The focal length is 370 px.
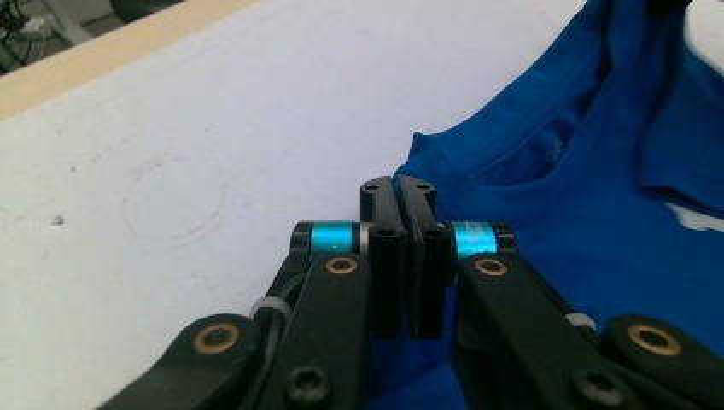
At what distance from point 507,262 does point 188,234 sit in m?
0.15

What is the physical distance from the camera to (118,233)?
0.17 metres

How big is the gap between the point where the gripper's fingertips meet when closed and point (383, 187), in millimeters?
12

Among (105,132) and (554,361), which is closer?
(554,361)

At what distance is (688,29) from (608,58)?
16.0 cm

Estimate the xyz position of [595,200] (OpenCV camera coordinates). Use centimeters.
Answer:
(11.7, -0.2, 18.5)

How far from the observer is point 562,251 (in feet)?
0.56

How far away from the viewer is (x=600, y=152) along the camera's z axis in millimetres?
193

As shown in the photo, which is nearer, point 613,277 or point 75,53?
point 613,277

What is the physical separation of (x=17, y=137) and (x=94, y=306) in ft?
0.41

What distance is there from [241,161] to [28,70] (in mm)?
171

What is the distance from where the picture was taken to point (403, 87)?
23.2 cm

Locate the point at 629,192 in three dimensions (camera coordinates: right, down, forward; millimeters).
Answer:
(137, -7, 188)

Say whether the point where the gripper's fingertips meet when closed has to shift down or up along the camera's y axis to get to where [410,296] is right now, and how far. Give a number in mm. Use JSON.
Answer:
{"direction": "down", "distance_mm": 20}

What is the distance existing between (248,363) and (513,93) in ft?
0.56

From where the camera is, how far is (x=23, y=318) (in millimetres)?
153

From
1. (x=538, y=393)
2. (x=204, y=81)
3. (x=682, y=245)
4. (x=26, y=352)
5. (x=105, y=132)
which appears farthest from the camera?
(x=204, y=81)

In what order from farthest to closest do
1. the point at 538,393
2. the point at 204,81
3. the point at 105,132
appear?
the point at 204,81
the point at 105,132
the point at 538,393

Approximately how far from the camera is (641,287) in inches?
6.32

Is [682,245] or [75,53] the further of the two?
[75,53]

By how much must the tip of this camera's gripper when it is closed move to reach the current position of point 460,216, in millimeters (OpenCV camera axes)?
(35, 3, 57)

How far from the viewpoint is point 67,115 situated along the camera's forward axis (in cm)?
21.8

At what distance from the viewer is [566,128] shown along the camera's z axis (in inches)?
7.21

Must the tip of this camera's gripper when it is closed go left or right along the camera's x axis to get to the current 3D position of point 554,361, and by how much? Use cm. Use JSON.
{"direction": "right", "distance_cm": 1.7}

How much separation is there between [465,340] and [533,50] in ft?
0.80

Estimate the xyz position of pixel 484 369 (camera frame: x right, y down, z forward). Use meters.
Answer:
(0.024, 0.032, 0.072)

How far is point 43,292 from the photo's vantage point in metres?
0.16
